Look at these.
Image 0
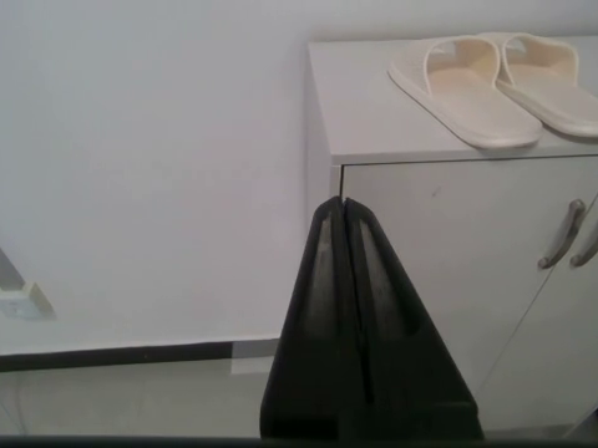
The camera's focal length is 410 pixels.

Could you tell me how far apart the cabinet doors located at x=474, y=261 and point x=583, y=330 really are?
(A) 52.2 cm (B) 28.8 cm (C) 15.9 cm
(B)
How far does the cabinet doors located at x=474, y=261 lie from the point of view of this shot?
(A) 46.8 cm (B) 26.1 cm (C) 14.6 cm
(A)
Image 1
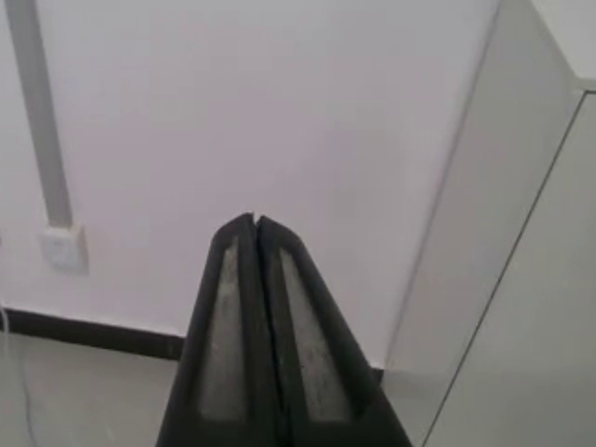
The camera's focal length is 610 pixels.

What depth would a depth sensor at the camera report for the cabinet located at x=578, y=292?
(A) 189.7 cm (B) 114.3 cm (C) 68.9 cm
(C)
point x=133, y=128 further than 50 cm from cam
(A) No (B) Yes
(B)
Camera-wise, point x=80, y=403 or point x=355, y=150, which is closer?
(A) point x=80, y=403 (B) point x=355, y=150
(B)
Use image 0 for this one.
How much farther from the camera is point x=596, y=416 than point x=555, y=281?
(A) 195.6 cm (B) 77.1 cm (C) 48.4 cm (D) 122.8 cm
(C)
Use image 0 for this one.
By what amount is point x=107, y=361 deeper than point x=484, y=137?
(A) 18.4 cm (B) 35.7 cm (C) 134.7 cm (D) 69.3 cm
(D)
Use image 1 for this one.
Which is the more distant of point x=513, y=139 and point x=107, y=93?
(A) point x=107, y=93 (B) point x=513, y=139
(A)
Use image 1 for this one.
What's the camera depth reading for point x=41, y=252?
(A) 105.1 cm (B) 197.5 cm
(A)
